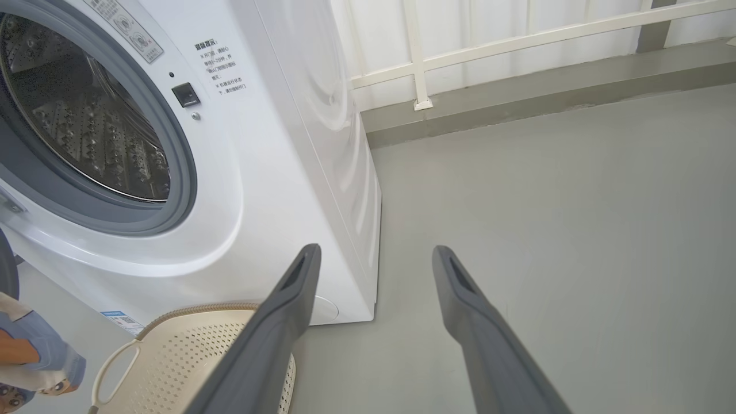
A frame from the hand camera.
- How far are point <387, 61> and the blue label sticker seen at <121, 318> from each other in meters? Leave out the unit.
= 1.065
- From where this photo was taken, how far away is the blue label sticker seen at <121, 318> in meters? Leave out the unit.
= 0.582
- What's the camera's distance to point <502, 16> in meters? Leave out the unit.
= 0.926
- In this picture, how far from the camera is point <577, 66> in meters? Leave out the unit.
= 1.049
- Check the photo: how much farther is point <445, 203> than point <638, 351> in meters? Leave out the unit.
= 0.368
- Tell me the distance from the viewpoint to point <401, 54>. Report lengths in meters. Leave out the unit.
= 1.012
